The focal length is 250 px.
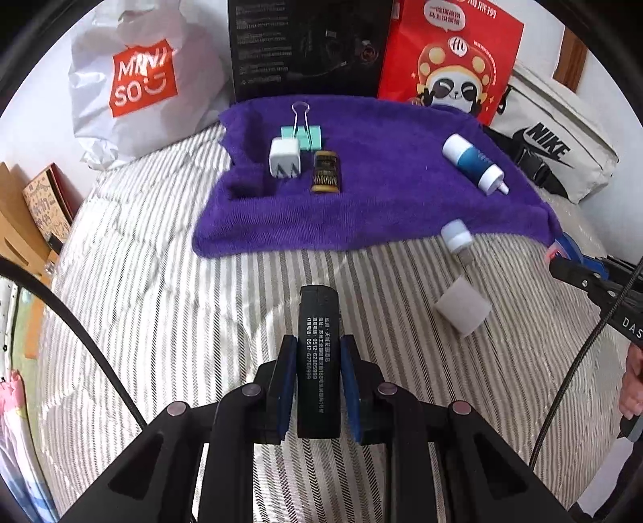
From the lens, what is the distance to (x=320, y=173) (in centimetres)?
19.7

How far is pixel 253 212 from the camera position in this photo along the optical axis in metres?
0.147

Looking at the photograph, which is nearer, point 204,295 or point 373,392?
point 373,392

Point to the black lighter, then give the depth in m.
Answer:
(318, 350), 0.113 m

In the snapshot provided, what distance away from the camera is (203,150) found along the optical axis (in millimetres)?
244

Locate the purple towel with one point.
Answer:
(362, 193)

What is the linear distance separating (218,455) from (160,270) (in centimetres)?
16.0

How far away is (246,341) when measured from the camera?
0.142 meters

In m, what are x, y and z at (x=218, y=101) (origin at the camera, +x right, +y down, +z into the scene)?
(-0.136, -0.245, 0.256)

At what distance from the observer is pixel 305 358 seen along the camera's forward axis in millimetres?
111

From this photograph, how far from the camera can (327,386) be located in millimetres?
106

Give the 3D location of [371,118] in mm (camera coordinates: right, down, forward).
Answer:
(70, -210, 269)

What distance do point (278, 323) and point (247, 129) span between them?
191 millimetres

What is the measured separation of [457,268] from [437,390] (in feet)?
0.320

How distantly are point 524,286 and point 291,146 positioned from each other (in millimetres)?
251

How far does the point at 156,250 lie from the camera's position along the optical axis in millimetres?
173

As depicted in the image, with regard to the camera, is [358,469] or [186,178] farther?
[186,178]

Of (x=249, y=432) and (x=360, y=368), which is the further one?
(x=360, y=368)

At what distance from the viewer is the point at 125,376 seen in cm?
12.1
